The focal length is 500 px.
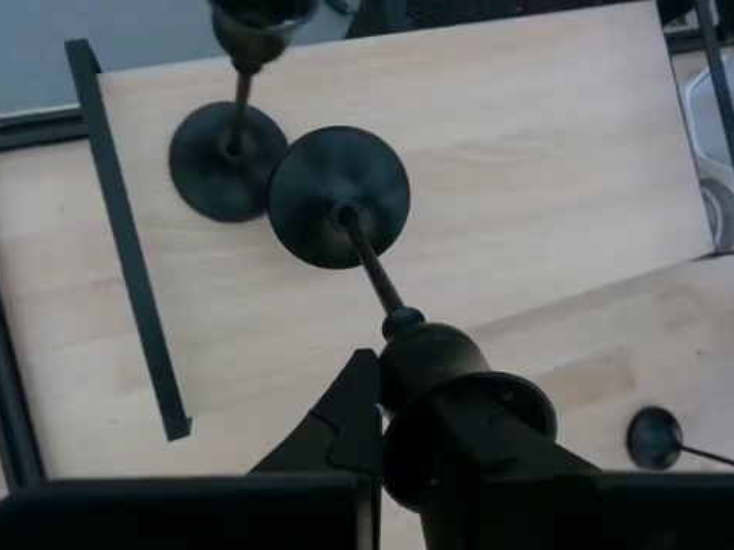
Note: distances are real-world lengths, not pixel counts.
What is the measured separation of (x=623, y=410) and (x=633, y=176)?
287mm

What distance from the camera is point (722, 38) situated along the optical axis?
0.589 metres

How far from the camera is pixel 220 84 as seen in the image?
0.278m

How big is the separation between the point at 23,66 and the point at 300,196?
1250 mm

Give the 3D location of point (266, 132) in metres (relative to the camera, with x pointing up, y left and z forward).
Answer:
(0.080, 0.057, 0.276)

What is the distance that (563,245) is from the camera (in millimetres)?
347

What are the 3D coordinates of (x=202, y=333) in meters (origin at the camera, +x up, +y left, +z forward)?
(-0.033, 0.091, 0.269)

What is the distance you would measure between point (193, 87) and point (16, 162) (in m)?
0.203

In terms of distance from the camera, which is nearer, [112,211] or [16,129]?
[112,211]

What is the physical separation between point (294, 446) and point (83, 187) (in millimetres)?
400

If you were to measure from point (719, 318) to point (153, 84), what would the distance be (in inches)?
24.89

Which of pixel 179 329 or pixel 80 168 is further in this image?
pixel 80 168

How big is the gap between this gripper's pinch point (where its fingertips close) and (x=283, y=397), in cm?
33.7

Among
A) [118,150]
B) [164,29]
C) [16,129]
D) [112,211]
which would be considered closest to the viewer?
[112,211]

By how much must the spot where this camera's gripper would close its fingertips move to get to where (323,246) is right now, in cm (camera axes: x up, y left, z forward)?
(3.1, 2.1, 8.6)

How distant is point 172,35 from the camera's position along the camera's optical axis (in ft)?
3.877

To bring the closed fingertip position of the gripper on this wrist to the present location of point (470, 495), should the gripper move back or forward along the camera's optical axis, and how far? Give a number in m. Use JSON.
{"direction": "back", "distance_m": 0.049}

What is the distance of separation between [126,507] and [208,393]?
250 millimetres

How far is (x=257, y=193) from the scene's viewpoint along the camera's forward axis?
27.3 cm

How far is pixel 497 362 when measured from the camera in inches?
19.49

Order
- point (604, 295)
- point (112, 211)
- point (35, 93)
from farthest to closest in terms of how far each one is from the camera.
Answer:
point (35, 93) > point (604, 295) > point (112, 211)

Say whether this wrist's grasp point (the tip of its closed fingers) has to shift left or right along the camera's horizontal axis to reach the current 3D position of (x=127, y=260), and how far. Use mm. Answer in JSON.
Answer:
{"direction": "left", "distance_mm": 120}

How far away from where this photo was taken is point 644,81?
1.229ft

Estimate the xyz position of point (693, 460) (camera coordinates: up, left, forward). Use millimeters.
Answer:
(-207, -362, 567)

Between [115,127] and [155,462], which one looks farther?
[155,462]

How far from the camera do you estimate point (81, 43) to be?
0.233 metres

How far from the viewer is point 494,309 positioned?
1.077ft
